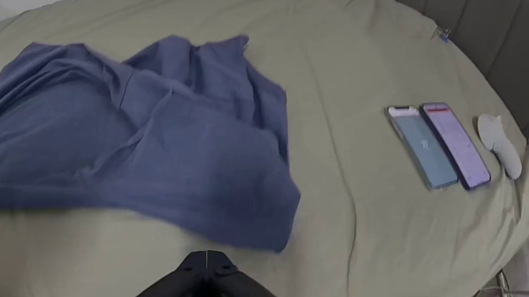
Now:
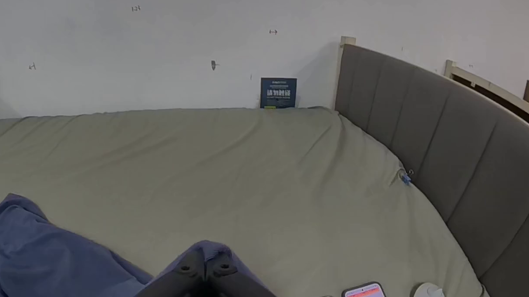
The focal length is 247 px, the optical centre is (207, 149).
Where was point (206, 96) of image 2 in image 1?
out of view
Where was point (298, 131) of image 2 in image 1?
out of view
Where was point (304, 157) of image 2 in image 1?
[345, 7]
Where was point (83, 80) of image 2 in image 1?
out of view
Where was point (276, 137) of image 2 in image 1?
out of view
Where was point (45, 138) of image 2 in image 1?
[54, 14]
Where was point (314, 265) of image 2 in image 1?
[387, 81]
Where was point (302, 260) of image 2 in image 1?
[375, 74]
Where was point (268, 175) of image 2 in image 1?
[316, 13]
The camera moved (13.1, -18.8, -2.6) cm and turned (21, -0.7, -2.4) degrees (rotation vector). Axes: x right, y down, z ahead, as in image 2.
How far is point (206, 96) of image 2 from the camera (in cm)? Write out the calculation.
In image 1: out of view, so can't triangulate
Depth ≈ 117.9 cm
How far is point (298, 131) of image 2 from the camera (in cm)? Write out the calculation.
In image 1: out of view, so can't triangulate
Depth ≈ 84.4 cm
